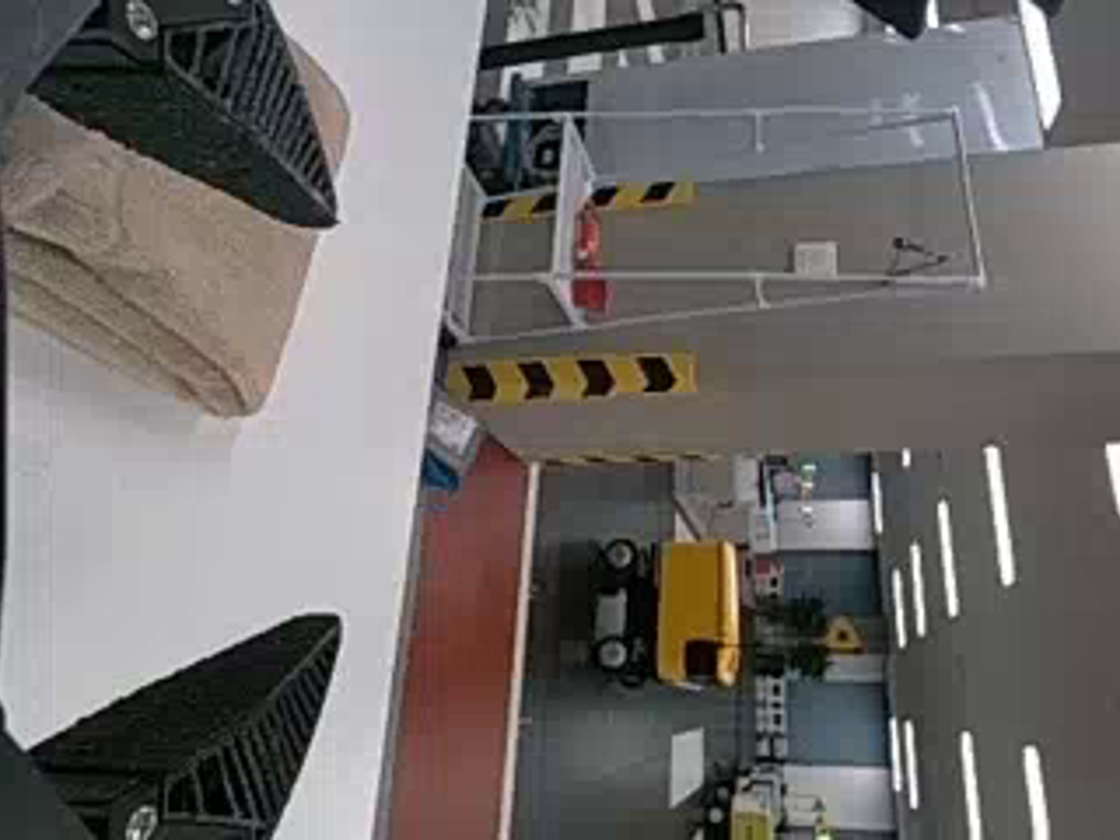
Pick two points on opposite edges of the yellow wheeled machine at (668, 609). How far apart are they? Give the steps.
Physical size ~ 71.2 cm
Endpoints: (666, 680), (671, 543)
Size in the image = sqrt((671 - 666)**2 + (680 - 543)**2) = 137 px
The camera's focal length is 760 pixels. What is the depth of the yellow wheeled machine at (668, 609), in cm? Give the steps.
Distance = focal length * physical size / size in the image = 760 * 71.2 / 137 = 395.0 cm
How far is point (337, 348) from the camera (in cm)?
48.8
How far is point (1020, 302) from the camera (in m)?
2.113
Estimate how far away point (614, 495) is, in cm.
466.5
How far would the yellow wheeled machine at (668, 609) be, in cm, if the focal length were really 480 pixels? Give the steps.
Distance = focal length * physical size / size in the image = 480 * 71.2 / 137 = 249.5 cm
